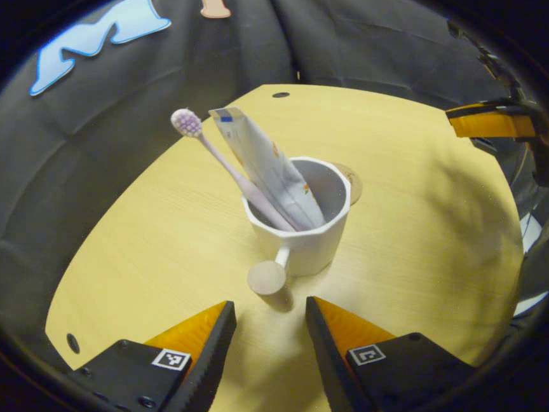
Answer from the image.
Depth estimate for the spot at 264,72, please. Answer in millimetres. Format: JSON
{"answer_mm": 678}
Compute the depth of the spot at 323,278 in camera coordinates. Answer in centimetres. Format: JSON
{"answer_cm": 20.7}
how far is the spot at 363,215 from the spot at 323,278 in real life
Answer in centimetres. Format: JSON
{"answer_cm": 11.0}
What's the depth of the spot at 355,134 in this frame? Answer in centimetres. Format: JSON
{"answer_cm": 37.4}
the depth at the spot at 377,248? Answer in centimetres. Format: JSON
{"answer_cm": 22.0}
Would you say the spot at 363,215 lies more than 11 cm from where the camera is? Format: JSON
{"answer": true}
